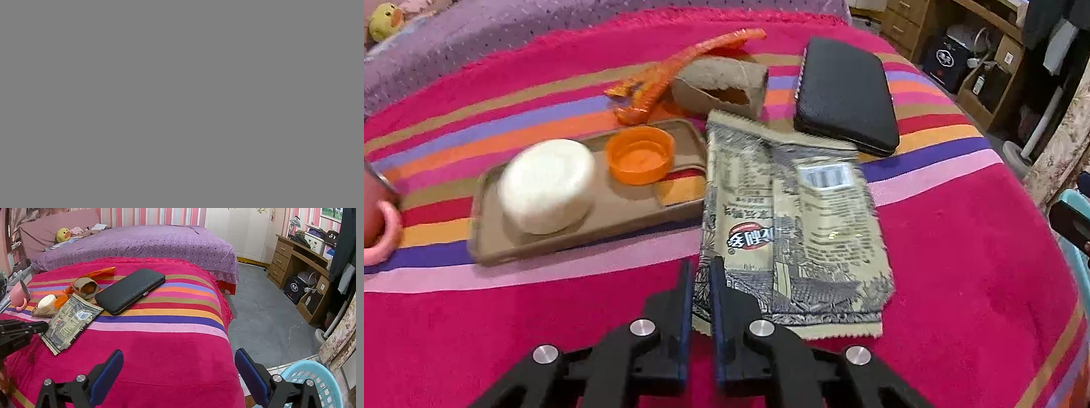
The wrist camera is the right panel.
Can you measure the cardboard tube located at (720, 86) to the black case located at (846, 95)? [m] Approx. 0.102 metres.
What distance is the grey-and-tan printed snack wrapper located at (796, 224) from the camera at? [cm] Approx. 14.6 centimetres.
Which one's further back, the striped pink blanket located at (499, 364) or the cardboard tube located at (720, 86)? The cardboard tube.
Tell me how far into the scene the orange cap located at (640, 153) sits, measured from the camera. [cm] Approx. 17.9 centimetres.
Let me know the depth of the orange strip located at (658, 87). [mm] Approx. 188 millimetres.
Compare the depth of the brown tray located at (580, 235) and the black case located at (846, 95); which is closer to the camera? The brown tray.
